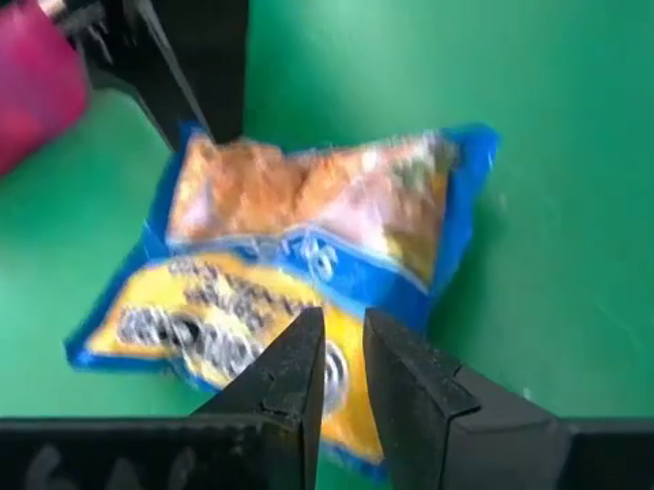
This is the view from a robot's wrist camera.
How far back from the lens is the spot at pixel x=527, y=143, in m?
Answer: 0.175
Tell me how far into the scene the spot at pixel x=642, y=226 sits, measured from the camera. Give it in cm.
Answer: 14.5
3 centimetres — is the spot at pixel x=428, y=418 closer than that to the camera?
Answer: No.
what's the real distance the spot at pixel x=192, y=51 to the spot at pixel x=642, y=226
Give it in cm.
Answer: 16.0
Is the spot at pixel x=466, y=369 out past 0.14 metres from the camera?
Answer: No.
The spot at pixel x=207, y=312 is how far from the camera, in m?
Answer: 0.145
